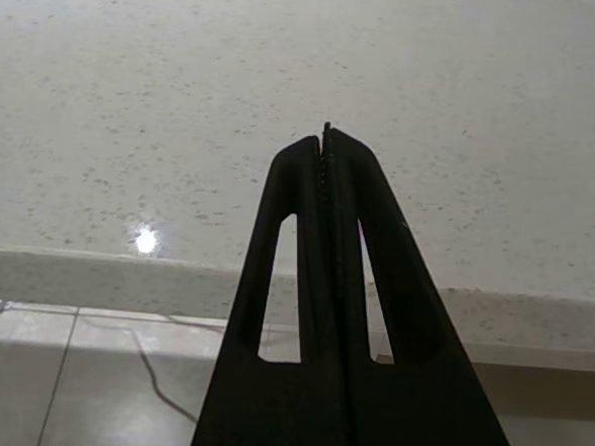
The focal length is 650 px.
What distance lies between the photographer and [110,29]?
1.347ft

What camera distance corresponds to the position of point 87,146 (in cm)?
33.2

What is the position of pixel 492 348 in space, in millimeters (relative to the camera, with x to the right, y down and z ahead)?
(91, 58, 313)

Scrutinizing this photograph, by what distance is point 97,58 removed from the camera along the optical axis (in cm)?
38.7

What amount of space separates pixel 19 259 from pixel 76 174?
0.055 m

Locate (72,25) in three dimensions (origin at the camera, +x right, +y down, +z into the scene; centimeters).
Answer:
(-14.5, -12.7, 40.9)

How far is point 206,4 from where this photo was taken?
1.465 feet

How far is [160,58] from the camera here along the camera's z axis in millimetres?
396

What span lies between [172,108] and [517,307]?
0.678 feet

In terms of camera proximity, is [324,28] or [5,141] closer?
[5,141]

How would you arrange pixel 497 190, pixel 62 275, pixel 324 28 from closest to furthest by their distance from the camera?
pixel 62 275 < pixel 497 190 < pixel 324 28

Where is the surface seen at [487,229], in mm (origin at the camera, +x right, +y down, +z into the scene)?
(94, 3, 328)

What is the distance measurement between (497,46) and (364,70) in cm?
11.1

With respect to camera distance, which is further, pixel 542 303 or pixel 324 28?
pixel 324 28

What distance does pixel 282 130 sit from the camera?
363mm

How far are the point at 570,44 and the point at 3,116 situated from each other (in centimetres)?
38.7

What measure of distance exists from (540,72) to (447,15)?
0.084 meters

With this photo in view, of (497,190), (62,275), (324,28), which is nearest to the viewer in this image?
(62,275)

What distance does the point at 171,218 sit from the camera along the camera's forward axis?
1.003 feet

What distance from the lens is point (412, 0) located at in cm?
49.1

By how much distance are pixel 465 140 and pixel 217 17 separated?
187mm

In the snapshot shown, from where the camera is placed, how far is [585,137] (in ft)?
1.296

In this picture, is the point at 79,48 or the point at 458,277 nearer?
the point at 458,277
